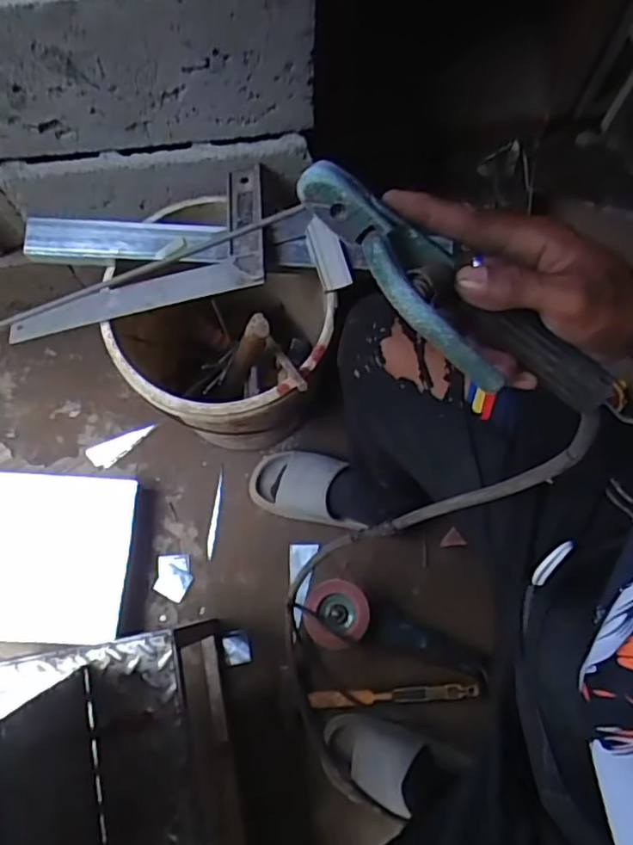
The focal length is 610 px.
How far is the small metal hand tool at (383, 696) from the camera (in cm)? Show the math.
Edge pixels: (308, 701), (480, 691)
Physical size across the view ≈ 27.0 cm
Apparent size = √((480 − 308)² + (701 − 691)²) = 172 px
Depth = focal length × physical size ÷ apparent size = 610 × 27.0 ÷ 172 = 95.8 cm
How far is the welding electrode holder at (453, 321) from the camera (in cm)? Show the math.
Edge pixels: (298, 178), (594, 411)
Physical size across the view ≈ 21.4 cm
Apparent size = √((594 − 298)² + (411 − 178)²) = 377 px
Depth = focal length × physical size ÷ apparent size = 610 × 21.4 ÷ 377 = 34.6 cm
